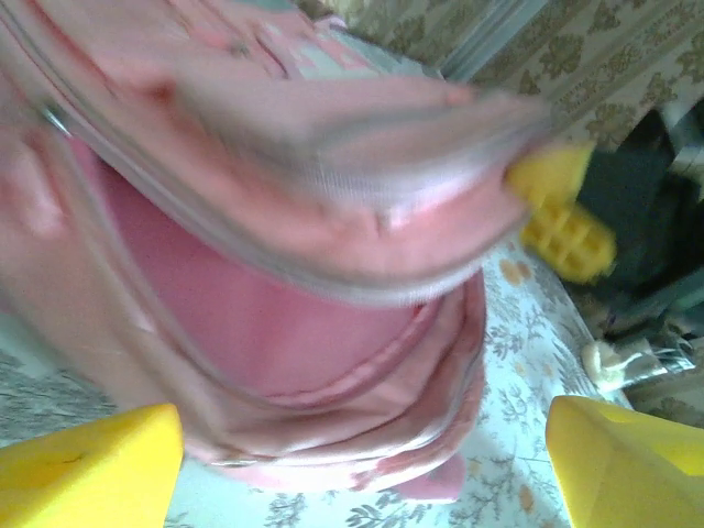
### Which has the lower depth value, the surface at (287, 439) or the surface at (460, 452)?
The surface at (287, 439).

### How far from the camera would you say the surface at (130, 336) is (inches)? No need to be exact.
8 inches.

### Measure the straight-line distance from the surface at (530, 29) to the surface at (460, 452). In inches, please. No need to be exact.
27 inches.

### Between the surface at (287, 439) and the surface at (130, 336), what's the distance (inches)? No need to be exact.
3 inches.

